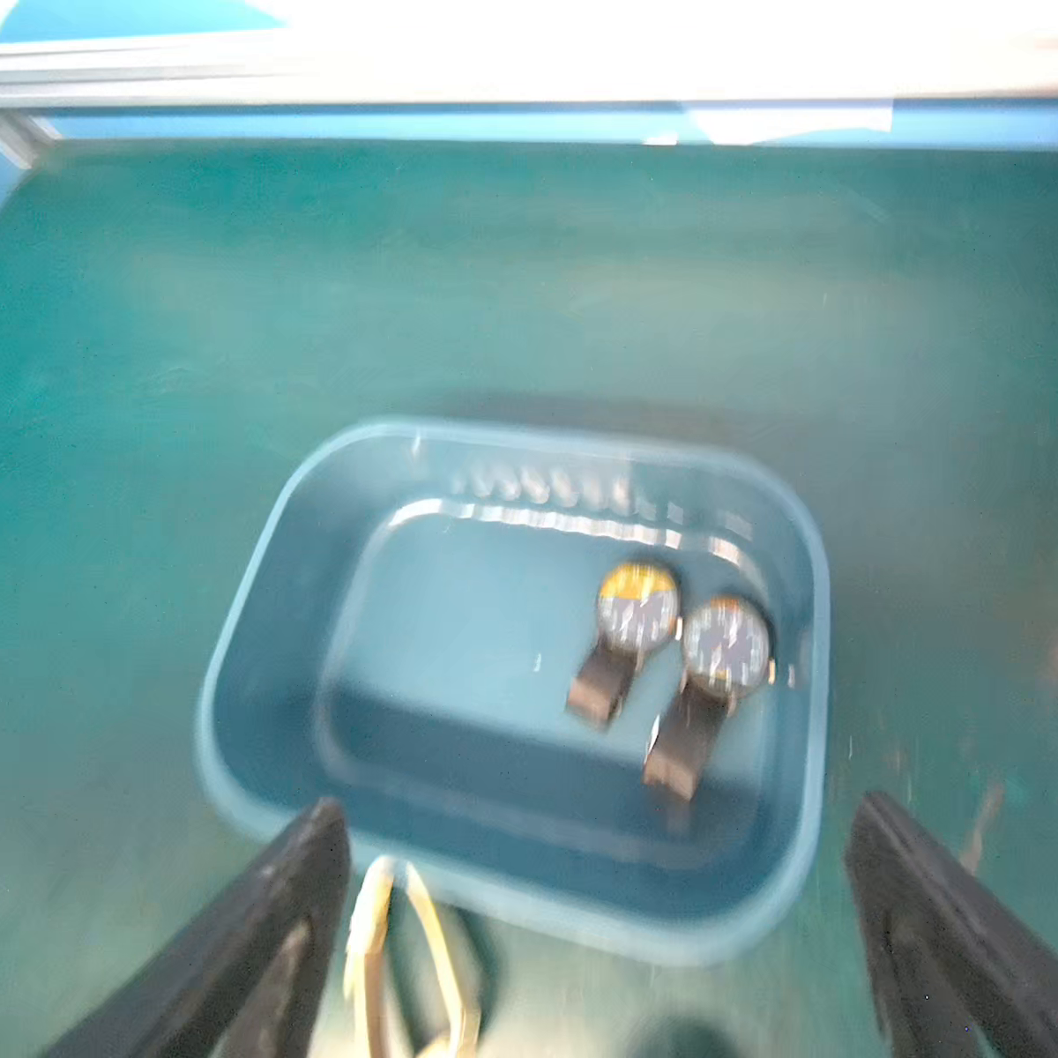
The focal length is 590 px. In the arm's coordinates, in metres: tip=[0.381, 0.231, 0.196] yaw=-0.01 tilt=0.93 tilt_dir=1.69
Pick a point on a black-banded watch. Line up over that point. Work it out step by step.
Black-banded watch: at (639, 589)
Spot straight below the gripper: (650, 835)
Error right in the image: about -0.001 m
Error up in the image: about 0.099 m
Image right, in the arm's axes = (cos(yaw), sin(yaw)) = (cos(-0.01), sin(-0.01)) = (1.000, -0.010)
Image up, in the arm's axes = (-sin(yaw), cos(yaw)) = (0.010, 1.000)
Move = error right * image right + error up * image up = -0.001 * (1.000, -0.010) + 0.099 * (0.010, 1.000) = (0.000, 0.099) m
Goal = tip + move = (0.381, 0.231) + (0.000, 0.099) = (0.381, 0.330) m
Length of the move = sqrt(0.000^2 + 0.099^2) = 0.099 m
Lined up before the move (within 0.02 m)? 0.099 >= 0.02, so no
